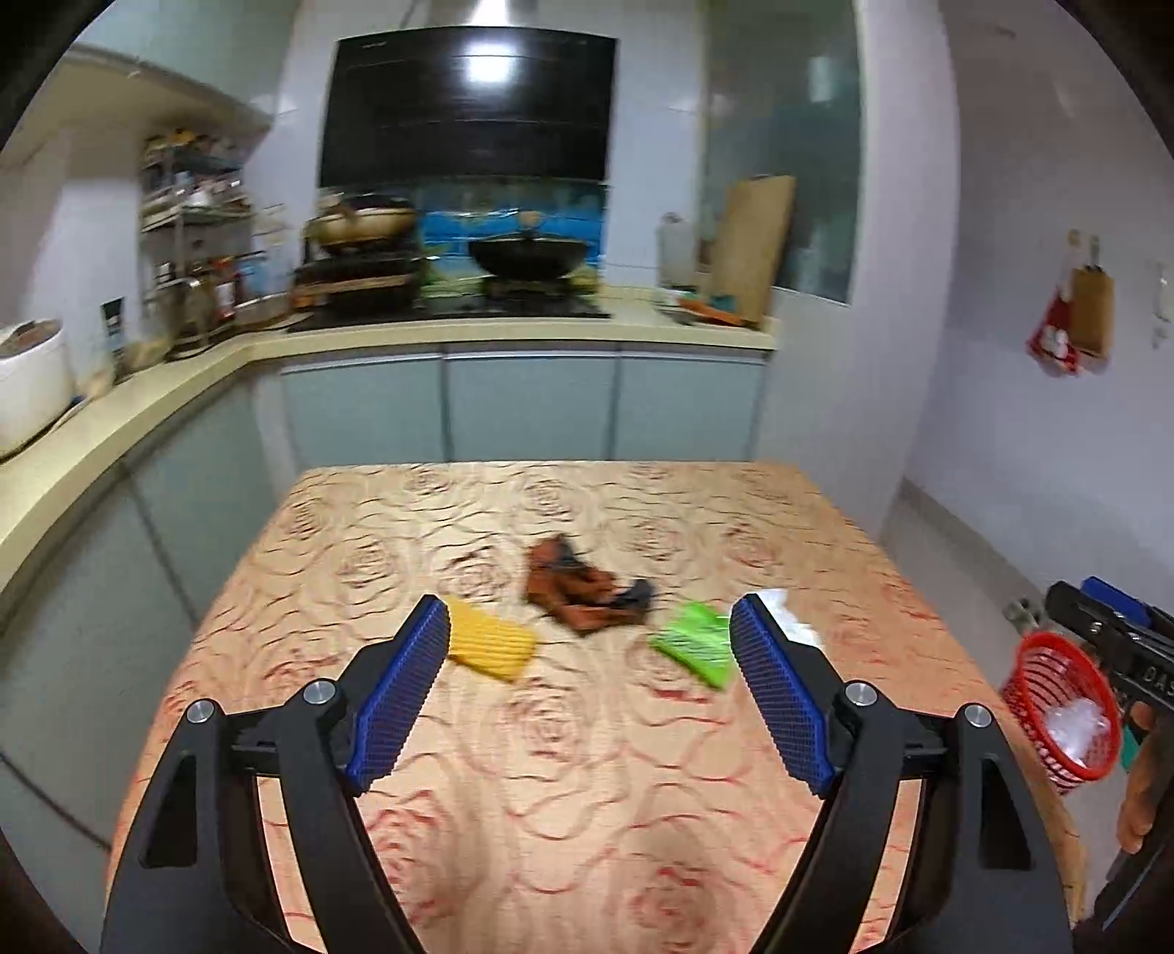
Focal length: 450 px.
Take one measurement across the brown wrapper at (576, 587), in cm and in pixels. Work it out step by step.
Real span ~ 9.9 cm
Endpoints: (527, 560), (642, 624)
Span in pixels = sqrt((642 - 527)**2 + (624 - 560)**2) = 132 px
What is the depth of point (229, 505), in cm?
66.2
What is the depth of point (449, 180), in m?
1.078
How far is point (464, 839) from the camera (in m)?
0.172
